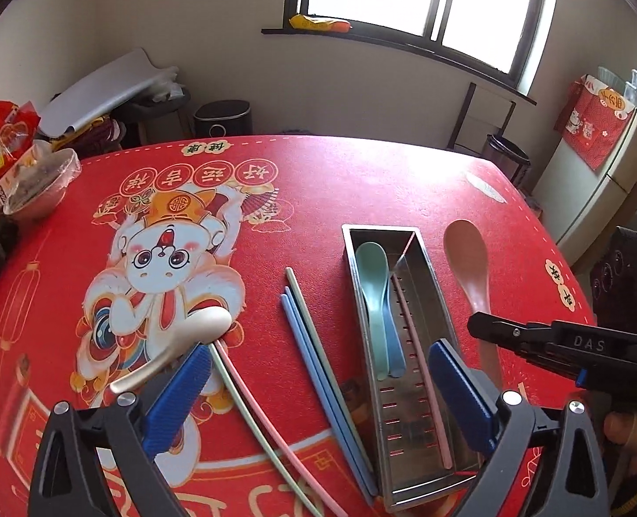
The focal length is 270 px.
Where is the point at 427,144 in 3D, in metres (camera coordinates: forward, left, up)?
(1.306, -0.597, 0.632)

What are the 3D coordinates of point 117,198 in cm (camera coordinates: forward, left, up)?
(35.4, 33.7, 10.3)

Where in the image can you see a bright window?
[412, 0]

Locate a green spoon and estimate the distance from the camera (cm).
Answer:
(370, 280), 28.0 cm

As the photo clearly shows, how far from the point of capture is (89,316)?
22.7 cm

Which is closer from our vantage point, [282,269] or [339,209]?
[282,269]

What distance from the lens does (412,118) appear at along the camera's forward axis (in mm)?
1181

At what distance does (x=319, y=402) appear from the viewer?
21.5cm

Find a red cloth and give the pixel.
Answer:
[276, 184]

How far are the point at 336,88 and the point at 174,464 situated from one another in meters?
1.305

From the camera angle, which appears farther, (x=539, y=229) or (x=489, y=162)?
(x=489, y=162)

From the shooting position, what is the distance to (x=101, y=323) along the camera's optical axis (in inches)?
8.90

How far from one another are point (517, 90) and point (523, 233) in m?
1.408

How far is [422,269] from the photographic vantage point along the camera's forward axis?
11.30 inches

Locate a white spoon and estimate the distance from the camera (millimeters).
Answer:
(180,345), 219 millimeters

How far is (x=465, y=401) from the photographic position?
0.255 feet

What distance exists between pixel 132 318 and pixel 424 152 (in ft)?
2.012

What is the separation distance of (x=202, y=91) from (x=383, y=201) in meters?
1.053

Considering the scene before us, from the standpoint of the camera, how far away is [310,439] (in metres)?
0.193

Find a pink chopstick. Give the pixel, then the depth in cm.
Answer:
(258, 411), 19.9 cm

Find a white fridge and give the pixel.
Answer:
(580, 185)

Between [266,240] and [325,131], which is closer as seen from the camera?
[266,240]

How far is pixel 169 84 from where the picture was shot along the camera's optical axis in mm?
739
